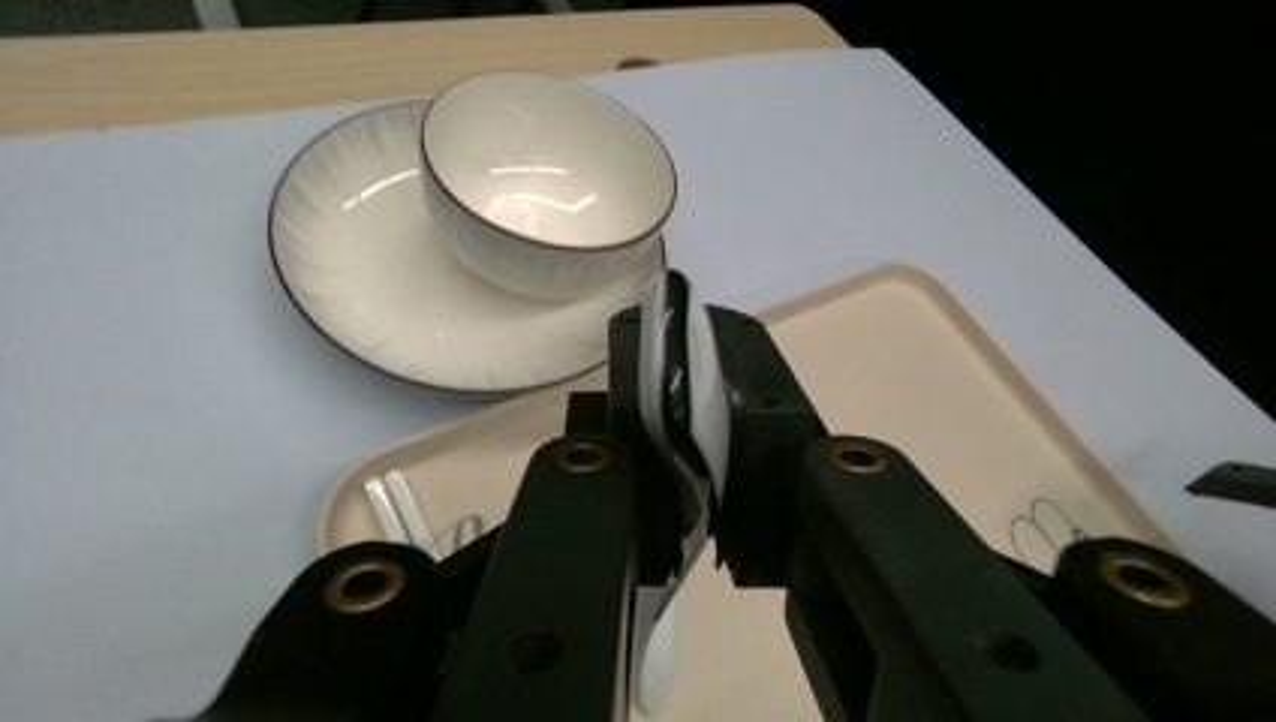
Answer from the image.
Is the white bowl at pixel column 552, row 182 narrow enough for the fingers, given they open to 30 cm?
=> yes
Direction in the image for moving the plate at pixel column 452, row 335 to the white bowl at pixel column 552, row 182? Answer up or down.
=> up
